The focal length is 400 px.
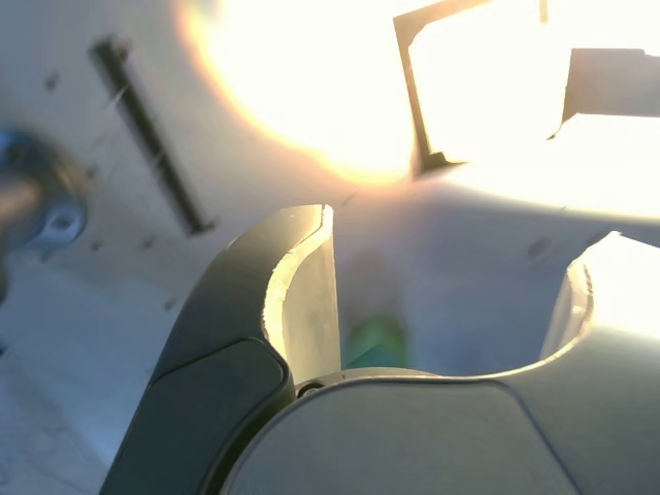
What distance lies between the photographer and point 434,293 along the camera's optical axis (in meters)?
0.330

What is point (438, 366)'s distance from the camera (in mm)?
369

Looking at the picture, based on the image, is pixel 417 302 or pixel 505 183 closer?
pixel 505 183

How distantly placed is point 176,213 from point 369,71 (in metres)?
0.185

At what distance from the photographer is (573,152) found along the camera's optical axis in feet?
0.860

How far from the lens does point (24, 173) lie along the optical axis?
0.305 m

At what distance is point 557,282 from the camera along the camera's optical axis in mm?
311

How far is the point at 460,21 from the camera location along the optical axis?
23.4 cm

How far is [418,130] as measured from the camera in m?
0.268

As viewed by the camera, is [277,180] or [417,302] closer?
[277,180]

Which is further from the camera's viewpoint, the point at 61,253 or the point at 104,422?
the point at 104,422

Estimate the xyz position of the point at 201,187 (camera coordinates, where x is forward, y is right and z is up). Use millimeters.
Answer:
(311, -97, 47)

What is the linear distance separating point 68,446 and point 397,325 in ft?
1.580

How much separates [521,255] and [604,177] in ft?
0.246

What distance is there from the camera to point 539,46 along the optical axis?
0.235m

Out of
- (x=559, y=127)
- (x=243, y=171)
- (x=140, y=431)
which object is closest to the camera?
(x=140, y=431)

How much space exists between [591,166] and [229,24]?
0.253 meters

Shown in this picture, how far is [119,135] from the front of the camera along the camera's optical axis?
298mm

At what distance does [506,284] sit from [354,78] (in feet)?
0.641

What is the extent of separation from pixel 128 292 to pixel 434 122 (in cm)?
30.7

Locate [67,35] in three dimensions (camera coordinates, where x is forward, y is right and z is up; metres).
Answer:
(0.268, -0.175, 0.143)

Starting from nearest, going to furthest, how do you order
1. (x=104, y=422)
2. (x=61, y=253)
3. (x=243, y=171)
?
(x=243, y=171) < (x=61, y=253) < (x=104, y=422)

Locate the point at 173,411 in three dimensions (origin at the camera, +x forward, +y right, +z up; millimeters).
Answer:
(63, -24, -26)
